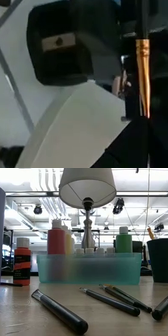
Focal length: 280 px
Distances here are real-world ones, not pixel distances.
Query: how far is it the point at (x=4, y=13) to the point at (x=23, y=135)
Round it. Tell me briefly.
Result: Straight line: 154 centimetres.
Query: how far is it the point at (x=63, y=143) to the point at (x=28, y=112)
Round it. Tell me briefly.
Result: Straight line: 317 centimetres.
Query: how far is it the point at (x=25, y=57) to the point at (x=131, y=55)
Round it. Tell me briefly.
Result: Straight line: 284 centimetres.
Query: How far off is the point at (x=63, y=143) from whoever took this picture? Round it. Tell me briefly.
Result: 29 centimetres, roughly.
